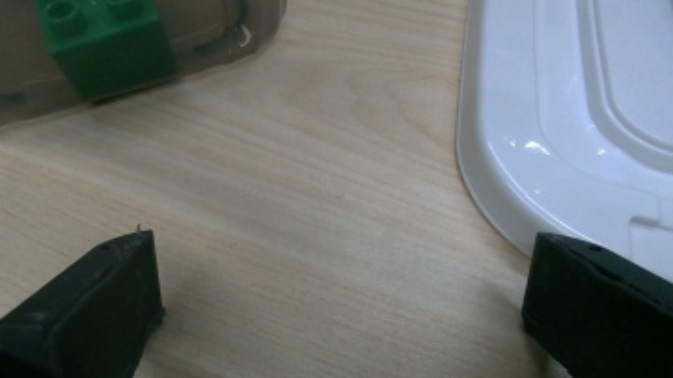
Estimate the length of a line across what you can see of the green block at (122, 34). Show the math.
Actual size: about 3.1 cm
Edge pixels: (50, 54), (162, 23)
Apparent size = sqrt((162 - 50)^2 + (54 - 23)^2) = 116 px
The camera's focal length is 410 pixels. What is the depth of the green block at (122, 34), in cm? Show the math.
Distance = focal length * actual size / apparent size = 410 * 3.1 / 116 = 11.0 cm
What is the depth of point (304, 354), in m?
0.094
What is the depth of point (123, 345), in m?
0.070
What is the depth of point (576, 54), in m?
0.126
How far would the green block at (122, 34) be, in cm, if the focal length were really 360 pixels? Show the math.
Distance = focal length * actual size / apparent size = 360 * 3.1 / 116 = 9.6 cm
